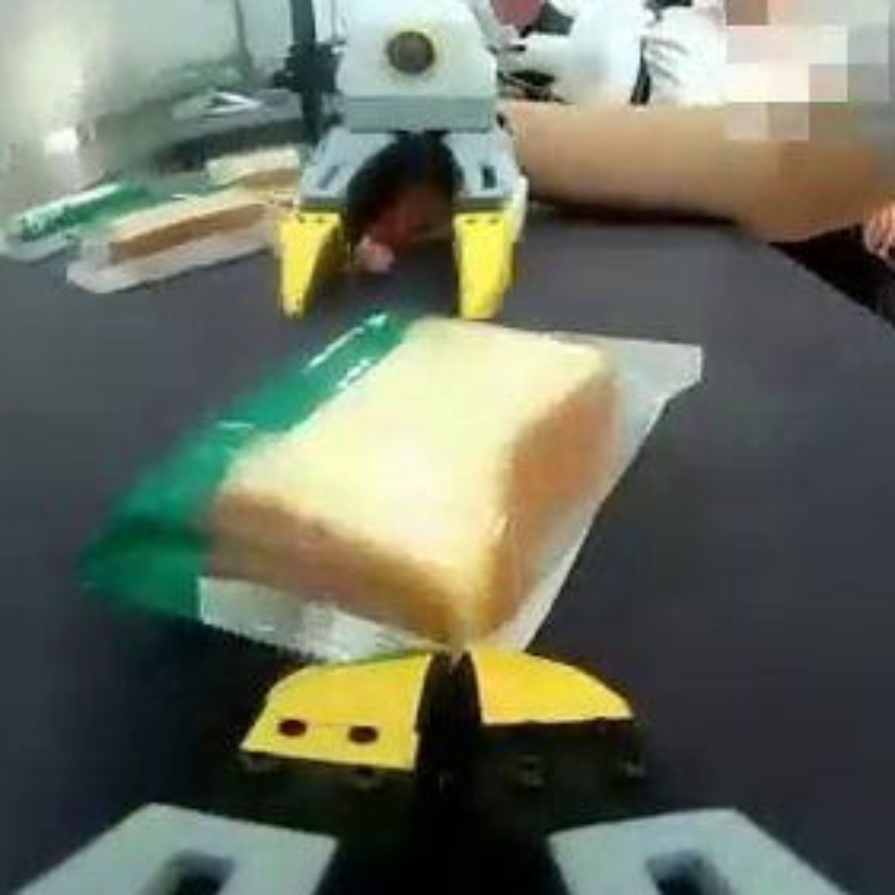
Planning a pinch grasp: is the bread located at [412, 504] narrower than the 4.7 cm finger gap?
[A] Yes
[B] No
[B]
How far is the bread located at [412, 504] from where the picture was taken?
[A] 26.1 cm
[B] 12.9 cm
[B]
